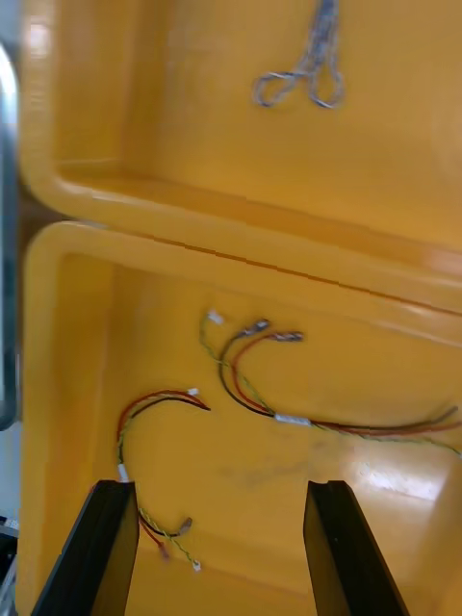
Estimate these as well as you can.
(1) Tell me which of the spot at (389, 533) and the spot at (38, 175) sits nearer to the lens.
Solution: Of the two, the spot at (389, 533) and the spot at (38, 175), the one nearest the camera is the spot at (38, 175).
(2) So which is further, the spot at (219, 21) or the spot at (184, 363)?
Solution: Measured from the camera, the farther of the spot at (219, 21) and the spot at (184, 363) is the spot at (184, 363).
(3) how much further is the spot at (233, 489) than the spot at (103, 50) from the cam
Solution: The additional distance from the camera to the spot at (233, 489), beyond the spot at (103, 50), is 11.0 centimeters.
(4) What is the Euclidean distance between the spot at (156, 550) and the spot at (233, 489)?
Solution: As the crow flies, the spot at (156, 550) to the spot at (233, 489) is 10.0 centimeters.
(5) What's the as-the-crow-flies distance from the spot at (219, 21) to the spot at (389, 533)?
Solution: distance from the spot at (219, 21) to the spot at (389, 533) is roughly 35.7 centimeters
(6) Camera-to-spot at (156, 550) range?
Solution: Looking through the camera, the spot at (156, 550) is about 32.3 centimeters away.
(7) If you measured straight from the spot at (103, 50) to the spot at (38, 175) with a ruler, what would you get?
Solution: As the crow flies, the spot at (103, 50) to the spot at (38, 175) is 7.2 centimeters.
